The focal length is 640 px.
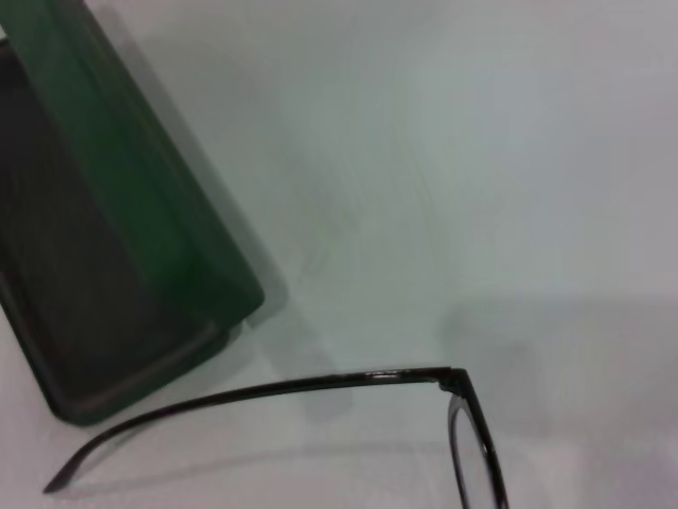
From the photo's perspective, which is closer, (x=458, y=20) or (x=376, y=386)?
(x=376, y=386)

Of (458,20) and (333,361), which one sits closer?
(333,361)

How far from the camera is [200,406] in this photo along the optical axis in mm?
250

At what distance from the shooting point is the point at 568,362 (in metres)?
0.267

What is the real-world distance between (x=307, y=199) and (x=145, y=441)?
120mm

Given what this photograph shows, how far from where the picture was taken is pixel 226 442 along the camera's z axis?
0.247 m

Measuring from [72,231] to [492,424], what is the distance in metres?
0.190

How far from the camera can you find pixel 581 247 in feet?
0.941

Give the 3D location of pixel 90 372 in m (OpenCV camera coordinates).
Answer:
(-0.099, 0.045, 0.251)

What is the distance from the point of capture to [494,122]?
308 mm

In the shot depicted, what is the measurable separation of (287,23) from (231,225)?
0.113m

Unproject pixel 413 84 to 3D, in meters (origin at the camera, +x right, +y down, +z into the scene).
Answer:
(0.033, -0.084, 0.313)

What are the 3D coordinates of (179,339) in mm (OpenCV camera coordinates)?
(-67, 33, 257)

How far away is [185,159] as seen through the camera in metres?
0.289

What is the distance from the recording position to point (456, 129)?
0.305 metres

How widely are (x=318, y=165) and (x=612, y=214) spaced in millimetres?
136

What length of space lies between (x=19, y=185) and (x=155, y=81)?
0.254 feet

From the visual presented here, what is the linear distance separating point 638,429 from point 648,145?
134mm

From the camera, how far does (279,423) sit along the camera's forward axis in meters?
0.251

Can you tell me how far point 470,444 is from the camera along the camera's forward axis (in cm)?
25.2
